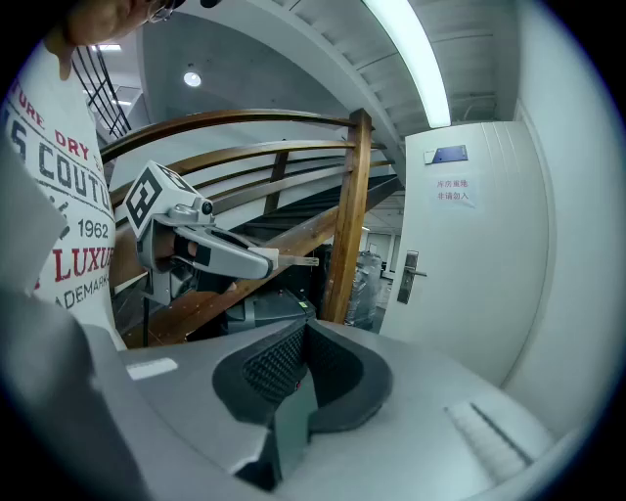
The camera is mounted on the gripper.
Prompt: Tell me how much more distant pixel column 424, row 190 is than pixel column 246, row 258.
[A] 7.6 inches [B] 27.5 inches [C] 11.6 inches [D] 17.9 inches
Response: B

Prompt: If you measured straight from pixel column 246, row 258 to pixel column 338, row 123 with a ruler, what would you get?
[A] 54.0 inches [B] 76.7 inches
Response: A

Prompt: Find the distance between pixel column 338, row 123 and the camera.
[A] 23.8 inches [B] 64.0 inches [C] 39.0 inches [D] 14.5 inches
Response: C

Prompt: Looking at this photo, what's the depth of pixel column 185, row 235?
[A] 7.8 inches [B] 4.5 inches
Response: B

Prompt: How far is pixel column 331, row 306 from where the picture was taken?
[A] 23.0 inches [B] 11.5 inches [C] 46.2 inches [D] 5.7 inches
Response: C

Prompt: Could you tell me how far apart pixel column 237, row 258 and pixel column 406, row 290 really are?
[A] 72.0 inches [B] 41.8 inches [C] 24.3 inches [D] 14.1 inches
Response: B

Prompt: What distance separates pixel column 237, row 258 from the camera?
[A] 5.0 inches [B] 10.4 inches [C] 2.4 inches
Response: A

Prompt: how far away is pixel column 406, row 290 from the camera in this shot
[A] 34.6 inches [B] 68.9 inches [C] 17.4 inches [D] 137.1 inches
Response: A

